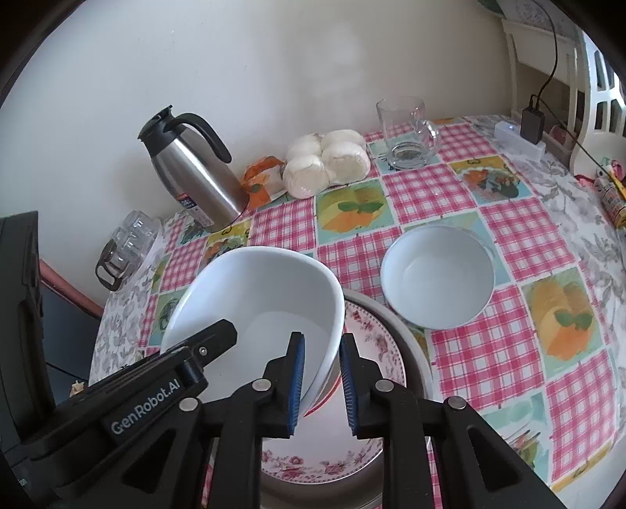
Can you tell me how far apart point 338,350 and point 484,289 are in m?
0.17

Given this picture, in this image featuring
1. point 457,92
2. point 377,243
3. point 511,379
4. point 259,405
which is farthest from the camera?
point 457,92

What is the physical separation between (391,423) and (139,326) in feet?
1.85

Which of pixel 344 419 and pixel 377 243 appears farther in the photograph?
pixel 377 243

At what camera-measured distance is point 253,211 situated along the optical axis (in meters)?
0.46

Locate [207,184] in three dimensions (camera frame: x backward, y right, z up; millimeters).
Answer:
(-394, -207, 172)

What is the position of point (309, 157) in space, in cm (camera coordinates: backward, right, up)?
(-35.7, -1.2, 19.2)

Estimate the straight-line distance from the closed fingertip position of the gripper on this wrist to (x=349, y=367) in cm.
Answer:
3.8

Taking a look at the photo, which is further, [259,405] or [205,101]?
[205,101]

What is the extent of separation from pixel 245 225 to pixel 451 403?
44.5cm

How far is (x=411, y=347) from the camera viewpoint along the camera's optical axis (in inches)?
7.03

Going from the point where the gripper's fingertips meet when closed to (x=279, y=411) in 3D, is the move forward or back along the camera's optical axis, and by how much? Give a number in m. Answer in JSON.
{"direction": "back", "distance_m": 0.060}

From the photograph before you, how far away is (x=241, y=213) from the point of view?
47.4 centimetres

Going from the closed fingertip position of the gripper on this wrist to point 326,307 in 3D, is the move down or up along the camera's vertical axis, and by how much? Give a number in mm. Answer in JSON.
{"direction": "up", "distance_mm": 19}

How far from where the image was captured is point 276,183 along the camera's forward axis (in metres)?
0.42

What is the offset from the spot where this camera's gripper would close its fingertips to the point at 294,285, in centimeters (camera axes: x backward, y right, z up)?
(-2.2, -1.5, 3.1)

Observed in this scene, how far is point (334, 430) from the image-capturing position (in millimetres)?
187

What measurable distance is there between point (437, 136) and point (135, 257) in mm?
752

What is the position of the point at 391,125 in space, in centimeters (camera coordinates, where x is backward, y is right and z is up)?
(-31.1, 11.6, 23.7)

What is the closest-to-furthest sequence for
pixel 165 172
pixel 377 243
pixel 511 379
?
pixel 511 379 → pixel 377 243 → pixel 165 172

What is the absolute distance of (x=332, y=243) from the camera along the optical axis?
0.34 meters

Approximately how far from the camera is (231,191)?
1.448 ft

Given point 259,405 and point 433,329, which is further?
point 433,329

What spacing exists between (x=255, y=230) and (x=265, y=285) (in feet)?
0.93

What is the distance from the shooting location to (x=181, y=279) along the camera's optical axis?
437 mm

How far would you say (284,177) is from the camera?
38.1 cm

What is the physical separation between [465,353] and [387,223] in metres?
0.20
